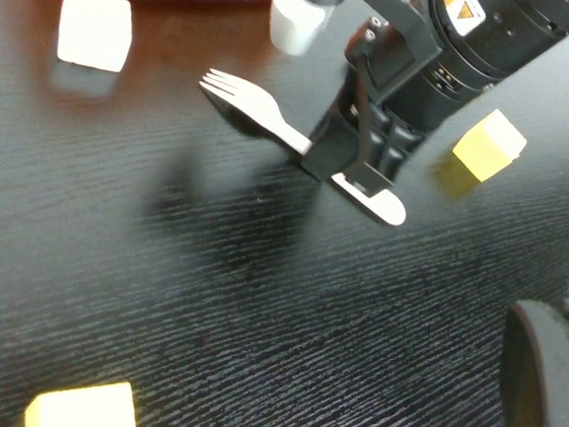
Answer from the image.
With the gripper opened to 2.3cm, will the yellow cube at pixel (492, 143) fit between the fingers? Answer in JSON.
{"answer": false}

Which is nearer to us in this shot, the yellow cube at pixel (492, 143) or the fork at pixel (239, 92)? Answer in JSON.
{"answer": "fork"}

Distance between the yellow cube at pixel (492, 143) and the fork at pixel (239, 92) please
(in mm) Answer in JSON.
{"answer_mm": 203}

